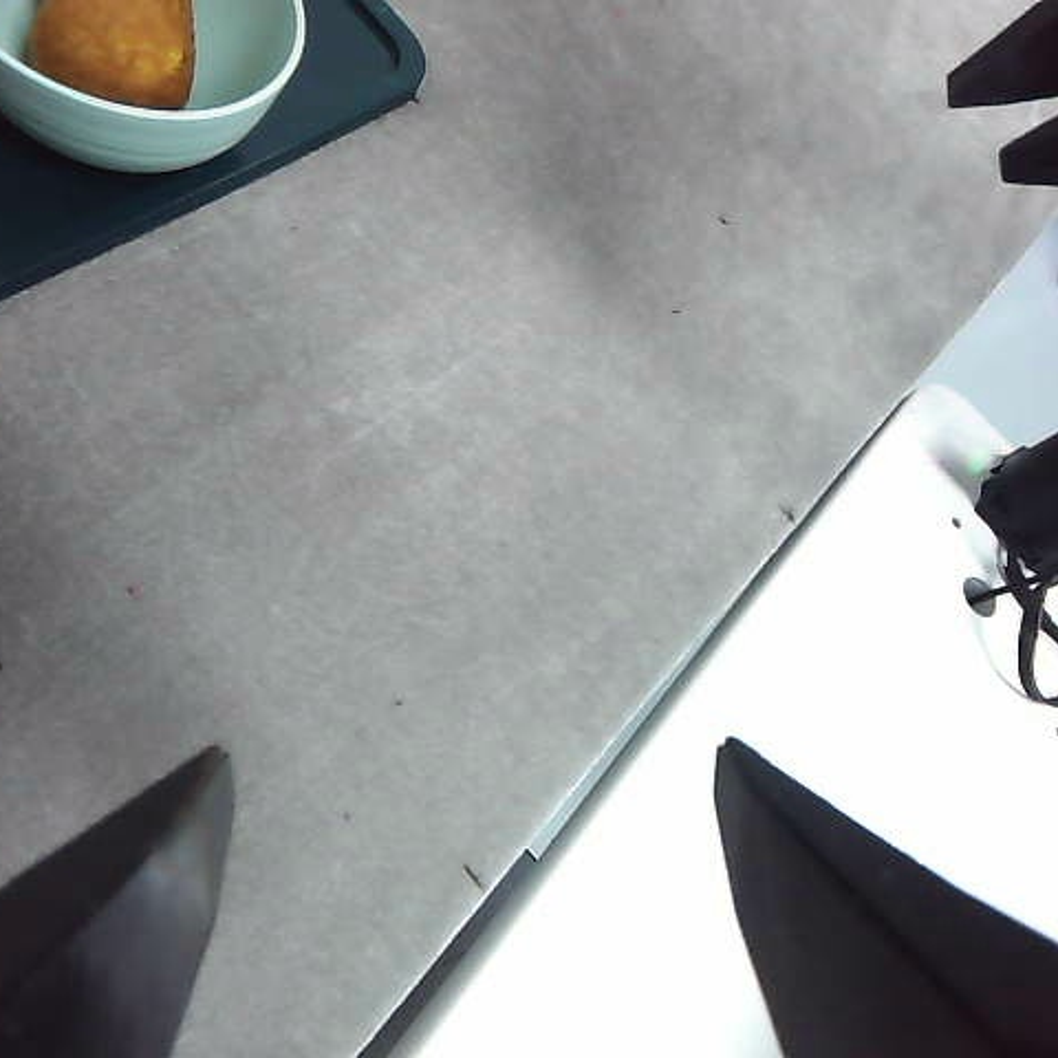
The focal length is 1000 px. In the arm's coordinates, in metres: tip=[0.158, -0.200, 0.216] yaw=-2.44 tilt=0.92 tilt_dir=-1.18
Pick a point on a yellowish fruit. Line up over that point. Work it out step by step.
Yellowish fruit: at (113, 45)
Where the gripper would land: (228, 951)
Offset right in the picture ≈ -0.079 m
Offset up in the picture ≈ 0.268 m
Picture right, in the arm's axes = (cos(yaw), sin(yaw)) = (cos(-2.44), sin(-2.44)) = (-0.764, -0.645)
Picture up, in the arm's axes = (-sin(yaw), cos(yaw)) = (0.645, -0.764)
Move = offset right * picture right + offset up * picture up = -0.079 * (-0.764, -0.645) + 0.268 * (0.645, -0.764) = (0.233, -0.154) m
Goal = tip + move = (0.158, -0.200) + (0.233, -0.154) = (0.391, -0.354) m
Distance to move = sqrt(0.233^2 + (-0.154)^2) = 0.279 m
Lined up before moving (within 0.02 m)? 0.279 >= 0.02, so no
